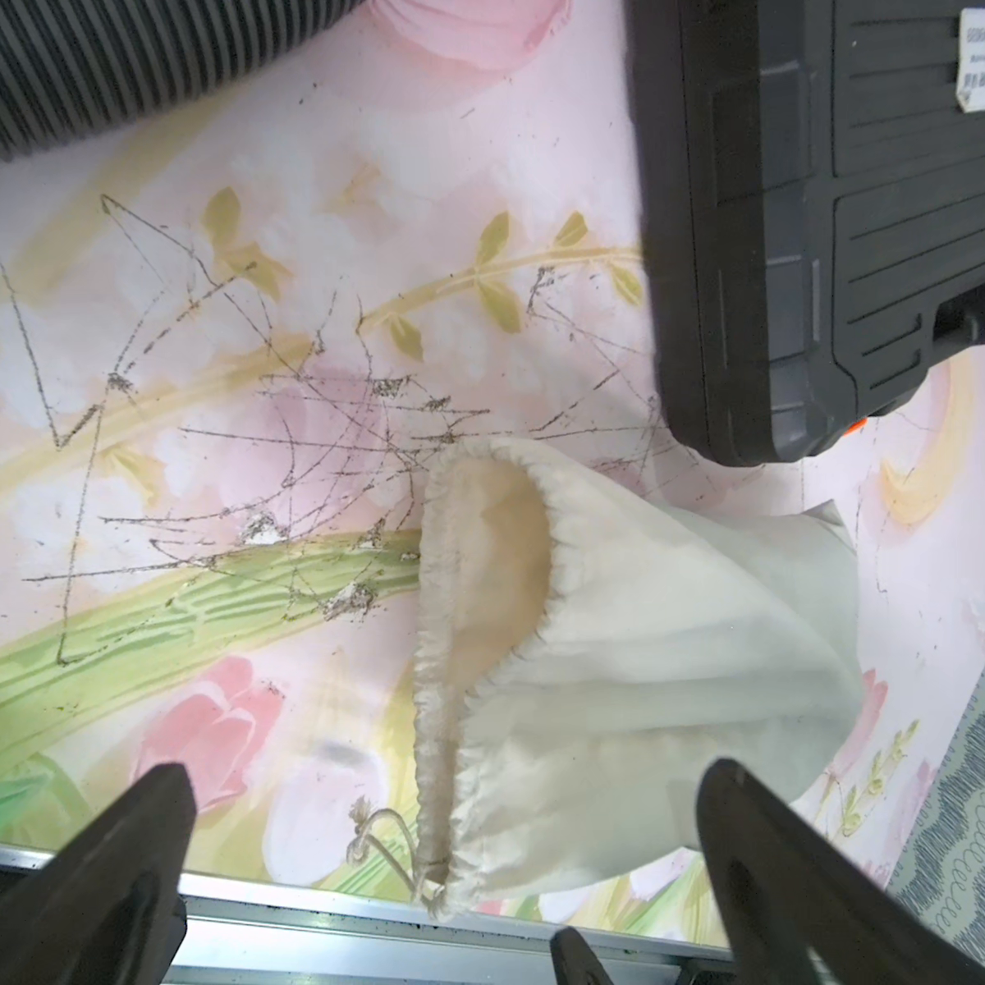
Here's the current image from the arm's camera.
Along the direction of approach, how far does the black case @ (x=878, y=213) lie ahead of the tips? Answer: 20.9 centimeters
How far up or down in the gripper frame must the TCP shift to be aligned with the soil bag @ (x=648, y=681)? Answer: down by 6.1 centimeters
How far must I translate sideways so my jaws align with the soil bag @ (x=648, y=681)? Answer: right by 7.2 centimeters
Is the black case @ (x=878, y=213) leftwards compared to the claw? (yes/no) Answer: no
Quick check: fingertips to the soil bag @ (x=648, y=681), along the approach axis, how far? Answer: 8.3 centimeters
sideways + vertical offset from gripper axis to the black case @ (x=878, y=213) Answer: right by 19.5 centimeters / up by 7.6 centimeters
